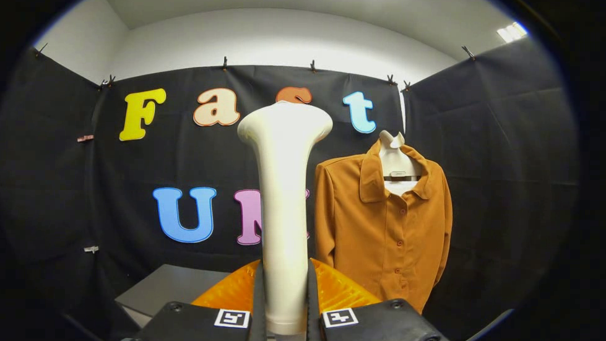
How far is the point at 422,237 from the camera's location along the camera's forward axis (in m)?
0.45

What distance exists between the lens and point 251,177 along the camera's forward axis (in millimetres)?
914

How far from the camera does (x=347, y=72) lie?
3.699 feet

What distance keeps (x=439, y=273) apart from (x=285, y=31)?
1692 millimetres

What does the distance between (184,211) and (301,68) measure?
1.07m

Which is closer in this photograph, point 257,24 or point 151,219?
point 151,219

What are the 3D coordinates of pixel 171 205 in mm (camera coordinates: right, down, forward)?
(-600, 185, 774)

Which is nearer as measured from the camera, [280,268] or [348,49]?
[280,268]

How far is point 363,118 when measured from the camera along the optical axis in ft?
3.58

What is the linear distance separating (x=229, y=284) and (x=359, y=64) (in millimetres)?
1482

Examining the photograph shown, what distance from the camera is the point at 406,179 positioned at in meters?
0.48

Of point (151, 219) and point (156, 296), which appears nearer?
point (156, 296)

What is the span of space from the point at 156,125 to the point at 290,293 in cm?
102.3

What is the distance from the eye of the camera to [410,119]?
1200 mm

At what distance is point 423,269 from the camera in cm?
44.4

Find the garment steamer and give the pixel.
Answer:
(284, 215)

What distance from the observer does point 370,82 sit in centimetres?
115.2

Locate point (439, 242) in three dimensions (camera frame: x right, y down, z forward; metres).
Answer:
(0.407, 0.237, 0.463)

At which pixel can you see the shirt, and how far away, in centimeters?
[382, 221], 44.7 centimeters
